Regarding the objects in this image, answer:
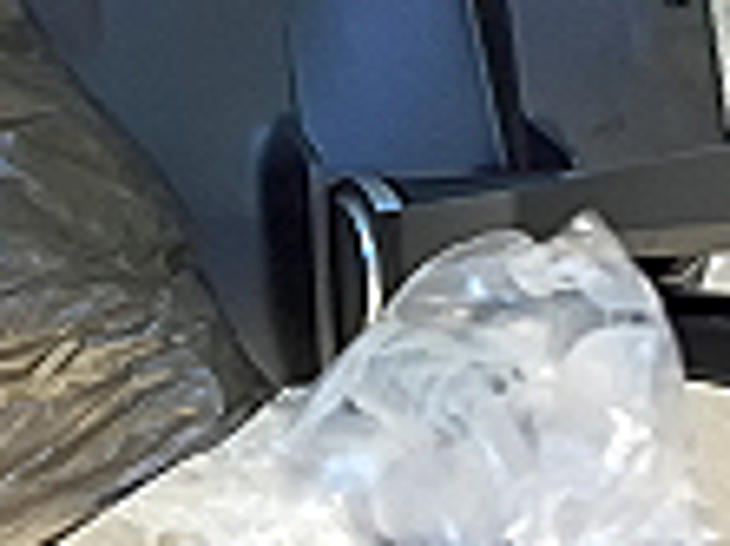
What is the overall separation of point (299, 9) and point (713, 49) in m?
0.393

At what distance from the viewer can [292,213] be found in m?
0.403

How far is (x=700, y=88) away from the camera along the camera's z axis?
0.593 meters

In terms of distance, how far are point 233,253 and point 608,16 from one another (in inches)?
16.07

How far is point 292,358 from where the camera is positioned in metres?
0.371

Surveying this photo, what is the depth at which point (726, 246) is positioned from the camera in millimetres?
196

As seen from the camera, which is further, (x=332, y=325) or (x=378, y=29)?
(x=378, y=29)

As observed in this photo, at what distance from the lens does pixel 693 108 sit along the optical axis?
0.588m

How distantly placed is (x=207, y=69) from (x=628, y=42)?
38.4 centimetres

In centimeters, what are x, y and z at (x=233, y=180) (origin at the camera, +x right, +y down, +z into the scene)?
(-8.8, -6.1, 39.3)

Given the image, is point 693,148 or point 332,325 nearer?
point 332,325

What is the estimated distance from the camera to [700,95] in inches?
23.32

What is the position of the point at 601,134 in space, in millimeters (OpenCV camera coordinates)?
(203, -119, 542)

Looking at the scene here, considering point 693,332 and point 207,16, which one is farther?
point 207,16

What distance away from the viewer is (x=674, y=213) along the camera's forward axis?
0.663 feet

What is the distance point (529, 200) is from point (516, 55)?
321 mm

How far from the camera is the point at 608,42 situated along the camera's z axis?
55.6 cm

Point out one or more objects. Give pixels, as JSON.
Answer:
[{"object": "clear bag", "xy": [529, 391]}]
